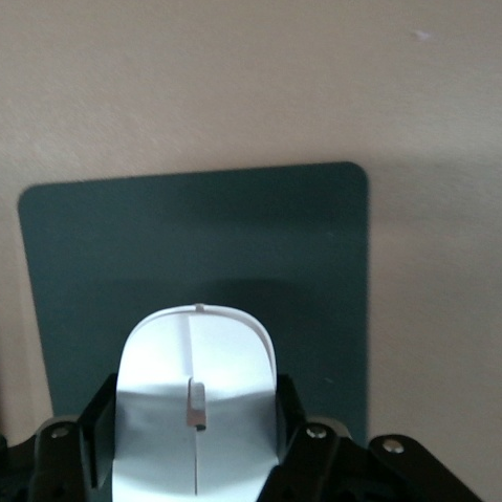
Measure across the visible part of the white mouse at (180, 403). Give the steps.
Actual size ≈ 5.4 cm
Edge pixels: (116, 403), (274, 403)
Apparent size = 274 − 116 = 158 px
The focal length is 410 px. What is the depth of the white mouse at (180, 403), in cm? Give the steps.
Distance = focal length × actual size ÷ apparent size = 410 × 5.4 ÷ 158 = 14.0 cm
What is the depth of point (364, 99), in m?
0.18
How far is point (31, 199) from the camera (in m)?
0.19
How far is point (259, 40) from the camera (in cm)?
17.5
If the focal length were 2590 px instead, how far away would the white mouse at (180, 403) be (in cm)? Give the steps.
Distance = focal length × actual size ÷ apparent size = 2590 × 5.4 ÷ 158 = 88.5 cm
